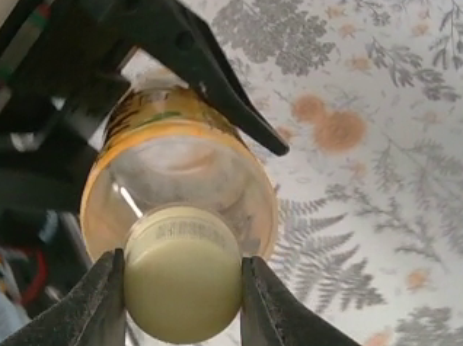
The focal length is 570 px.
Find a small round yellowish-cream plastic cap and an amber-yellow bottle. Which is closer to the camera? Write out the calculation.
Small round yellowish-cream plastic cap: at (182, 287), depth ≈ 13.6 cm
Amber-yellow bottle: at (179, 194), depth ≈ 17.4 cm
Depths: 13.6 < 17.4
Answer: small round yellowish-cream plastic cap
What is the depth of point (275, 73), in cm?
58.1
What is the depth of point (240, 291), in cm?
13.9
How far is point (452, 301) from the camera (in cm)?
42.1
